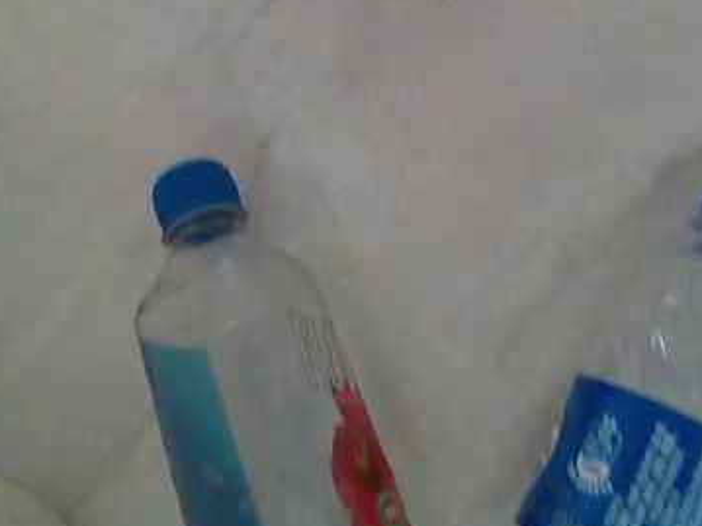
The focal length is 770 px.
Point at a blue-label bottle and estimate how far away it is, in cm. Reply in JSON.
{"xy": [673, 462], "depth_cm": 16.9}
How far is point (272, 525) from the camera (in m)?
0.203
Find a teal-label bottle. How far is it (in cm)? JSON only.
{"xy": [264, 431], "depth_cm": 21.4}
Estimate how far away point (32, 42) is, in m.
0.389
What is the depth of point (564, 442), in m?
0.190
